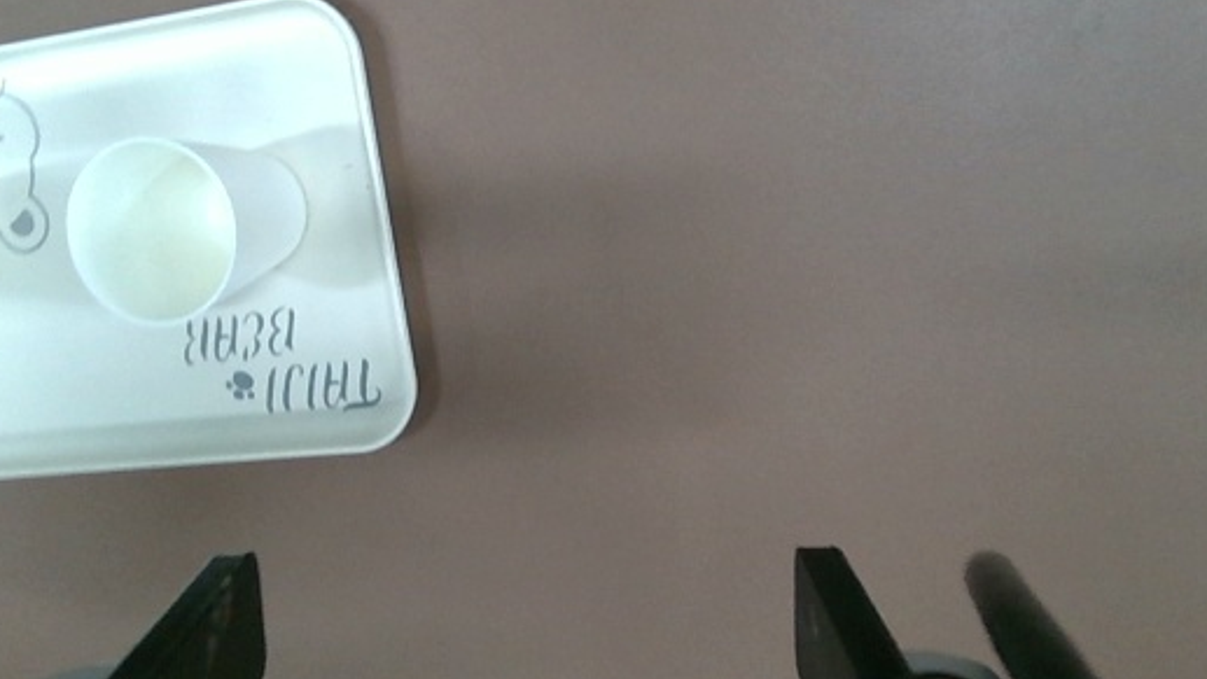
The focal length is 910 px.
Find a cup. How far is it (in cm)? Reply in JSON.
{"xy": [178, 225], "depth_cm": 42.5}
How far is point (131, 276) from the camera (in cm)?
38.7
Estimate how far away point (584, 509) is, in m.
0.436
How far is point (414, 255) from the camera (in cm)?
43.3
